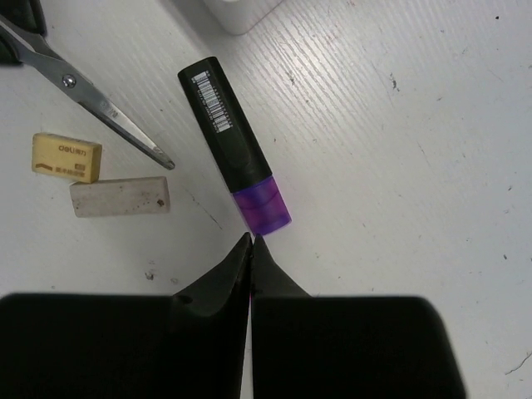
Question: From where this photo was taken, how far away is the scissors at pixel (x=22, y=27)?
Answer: 16.7 centimeters.

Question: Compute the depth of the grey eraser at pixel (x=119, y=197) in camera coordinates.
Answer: Somewhere near 19.0 centimeters.

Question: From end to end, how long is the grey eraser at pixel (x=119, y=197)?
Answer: Roughly 5.6 centimeters.

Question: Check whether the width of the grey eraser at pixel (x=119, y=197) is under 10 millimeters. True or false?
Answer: false

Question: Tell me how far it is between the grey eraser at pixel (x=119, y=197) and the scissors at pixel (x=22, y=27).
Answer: Looks like 9.9 centimeters.

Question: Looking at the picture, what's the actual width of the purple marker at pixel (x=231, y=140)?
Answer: I'd say 2.6 centimeters.

